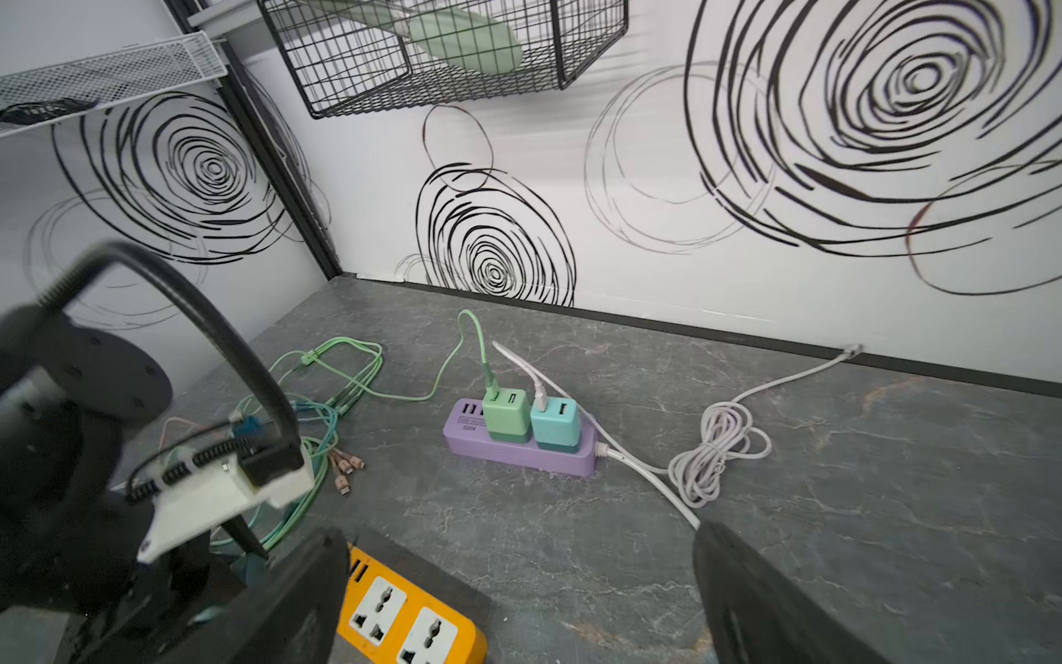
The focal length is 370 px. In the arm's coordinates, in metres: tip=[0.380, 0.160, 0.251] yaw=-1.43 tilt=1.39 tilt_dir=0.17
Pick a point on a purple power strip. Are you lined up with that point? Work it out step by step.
Purple power strip: pixel (518, 449)
Going straight down, the gripper lands: below the picture
Gap right in the picture ≈ -0.037 m
Gap up in the picture ≈ 0.181 m
Picture right, in the arm's axes = (cos(yaw), sin(yaw)) = (cos(-1.43), sin(-1.43)) = (0.140, -0.990)
Picture up, in the arm's axes = (-sin(yaw), cos(yaw)) = (0.990, 0.140)
Move = gap right × picture right + gap up × picture up = -0.037 × (0.140, -0.990) + 0.181 × (0.990, 0.140) = (0.174, 0.062) m
New position = tip + move = (0.380, 0.160) + (0.174, 0.062) = (0.554, 0.222) m
Length of the move = √(0.174² + 0.062²) = 0.185 m
Lined up (within 0.02 m)? 0.185 ≥ 0.02, so no
